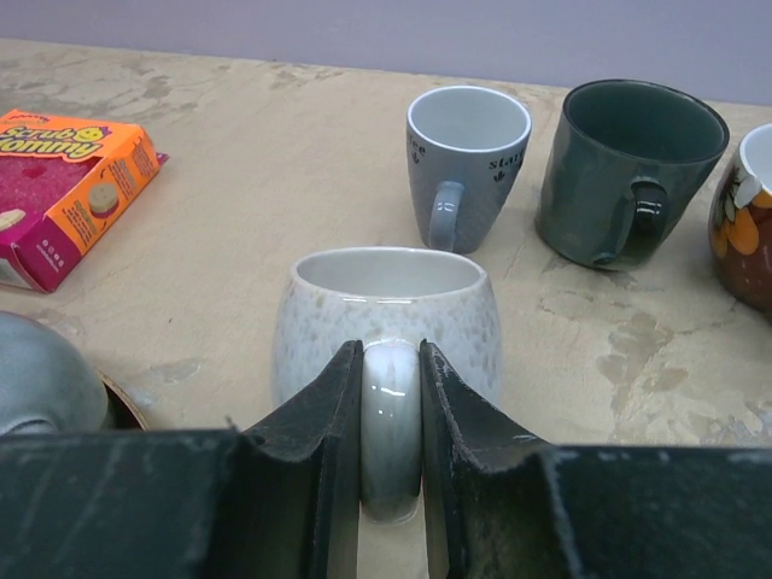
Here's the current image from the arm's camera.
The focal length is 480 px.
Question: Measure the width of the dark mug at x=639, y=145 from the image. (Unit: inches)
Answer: approximately 3.2in

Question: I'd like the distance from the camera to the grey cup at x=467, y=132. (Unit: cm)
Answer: approximately 28.8cm

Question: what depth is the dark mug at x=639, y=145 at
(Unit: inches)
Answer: approximately 11.9in

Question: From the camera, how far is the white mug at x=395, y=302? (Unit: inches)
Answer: approximately 6.0in

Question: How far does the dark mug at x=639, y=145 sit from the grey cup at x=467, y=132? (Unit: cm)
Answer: approximately 11.5cm

